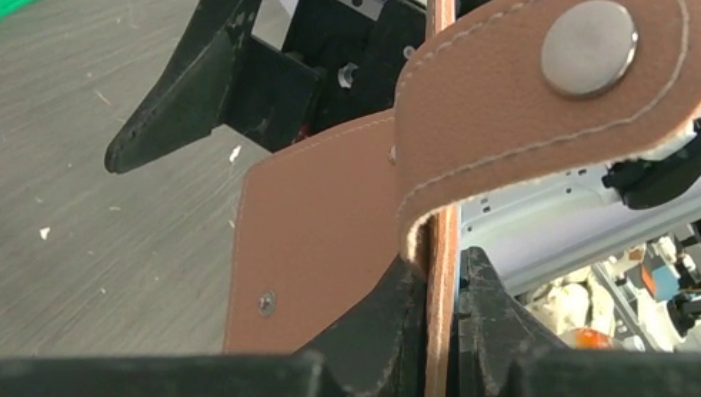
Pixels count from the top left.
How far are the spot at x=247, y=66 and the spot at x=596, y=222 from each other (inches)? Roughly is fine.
30
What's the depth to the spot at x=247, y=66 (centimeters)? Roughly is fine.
31
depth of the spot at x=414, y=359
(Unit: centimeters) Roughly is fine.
8
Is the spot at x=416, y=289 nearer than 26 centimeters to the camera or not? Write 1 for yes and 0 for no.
1
